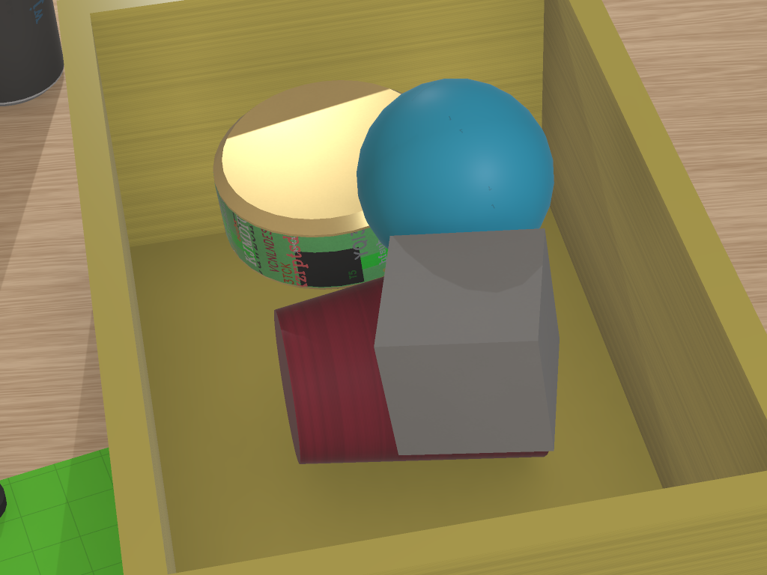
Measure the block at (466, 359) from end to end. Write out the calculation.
True size ≈ 7.1 cm
Endpoints: (463, 232), (469, 453)
Size in pixels = √((469 - 463)² + (453 - 232)²) = 221 px
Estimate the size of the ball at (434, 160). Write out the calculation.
True size ≈ 6.4 cm
Endpoints: (357, 171), (548, 146)
Size in pixels = √((548 - 357)² + (171 - 146)²) = 193 px
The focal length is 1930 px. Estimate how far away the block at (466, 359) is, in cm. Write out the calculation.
Distance = focal length × true size / size in pixels = 1930 × 7.1 / 221 = 62.0 cm
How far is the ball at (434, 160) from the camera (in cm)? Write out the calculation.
Distance = focal length × true size / size in pixels = 1930 × 6.4 / 193 = 64.0 cm
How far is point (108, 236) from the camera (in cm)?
63.1
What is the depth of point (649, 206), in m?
0.652
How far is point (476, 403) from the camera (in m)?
0.601
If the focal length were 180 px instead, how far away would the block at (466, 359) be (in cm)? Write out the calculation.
Distance = focal length × true size / size in pixels = 180 × 7.1 / 221 = 5.8 cm
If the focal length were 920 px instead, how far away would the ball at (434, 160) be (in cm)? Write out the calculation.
Distance = focal length × true size / size in pixels = 920 × 6.4 / 193 = 30.5 cm
